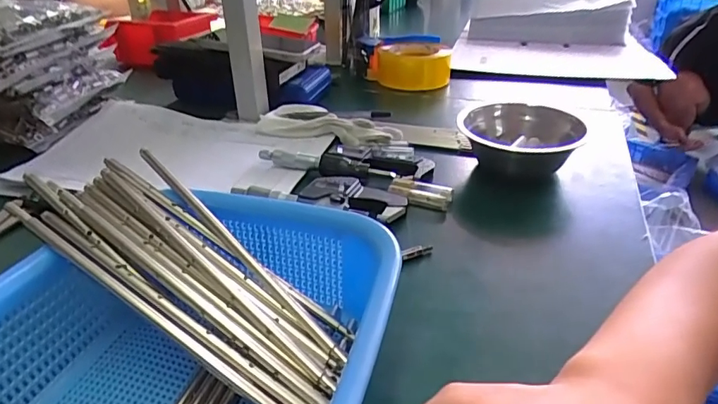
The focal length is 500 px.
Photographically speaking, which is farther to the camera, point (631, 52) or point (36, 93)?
point (631, 52)

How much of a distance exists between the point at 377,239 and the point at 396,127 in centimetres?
29.5

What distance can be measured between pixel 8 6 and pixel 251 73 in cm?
26.2

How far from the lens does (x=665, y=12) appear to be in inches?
84.22

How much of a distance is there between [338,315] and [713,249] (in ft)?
0.750

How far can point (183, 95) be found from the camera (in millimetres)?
670

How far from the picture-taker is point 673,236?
94.4cm

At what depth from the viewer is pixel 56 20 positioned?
541 mm

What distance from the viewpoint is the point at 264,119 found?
593 mm

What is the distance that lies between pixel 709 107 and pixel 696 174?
23.7cm

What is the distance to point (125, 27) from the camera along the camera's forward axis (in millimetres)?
792

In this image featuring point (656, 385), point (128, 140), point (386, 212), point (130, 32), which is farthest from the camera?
point (130, 32)

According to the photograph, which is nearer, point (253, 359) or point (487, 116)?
point (253, 359)

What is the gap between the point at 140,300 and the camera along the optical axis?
0.911ft

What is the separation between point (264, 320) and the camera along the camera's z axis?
288 millimetres

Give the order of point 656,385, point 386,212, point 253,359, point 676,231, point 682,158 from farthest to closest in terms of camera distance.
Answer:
point 682,158 > point 676,231 > point 386,212 > point 253,359 > point 656,385

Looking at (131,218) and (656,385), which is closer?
(656,385)

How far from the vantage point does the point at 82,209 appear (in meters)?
0.306

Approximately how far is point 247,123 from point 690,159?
167.9cm

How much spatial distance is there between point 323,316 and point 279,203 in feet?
0.255

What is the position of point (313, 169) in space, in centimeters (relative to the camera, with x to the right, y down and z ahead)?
(-4.6, -3.3, 50.7)

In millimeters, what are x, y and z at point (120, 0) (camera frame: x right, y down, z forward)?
(-491, -414, 1020)

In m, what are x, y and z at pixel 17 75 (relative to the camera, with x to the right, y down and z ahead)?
(-0.359, -0.133, 0.523)
